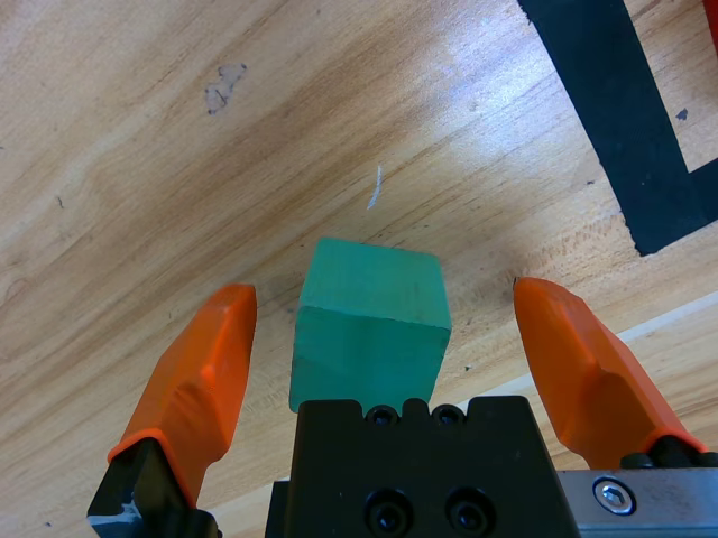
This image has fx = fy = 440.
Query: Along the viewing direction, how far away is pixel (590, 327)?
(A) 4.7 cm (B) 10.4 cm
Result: (B) 10.4 cm
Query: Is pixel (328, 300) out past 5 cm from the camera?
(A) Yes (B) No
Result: (A) Yes
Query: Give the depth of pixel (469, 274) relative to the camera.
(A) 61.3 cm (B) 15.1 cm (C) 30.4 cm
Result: (B) 15.1 cm
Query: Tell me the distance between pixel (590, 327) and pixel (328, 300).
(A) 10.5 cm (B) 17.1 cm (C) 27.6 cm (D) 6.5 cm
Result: (D) 6.5 cm
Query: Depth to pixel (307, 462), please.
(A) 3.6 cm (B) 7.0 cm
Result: (B) 7.0 cm
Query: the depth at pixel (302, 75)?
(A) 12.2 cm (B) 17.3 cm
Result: (A) 12.2 cm
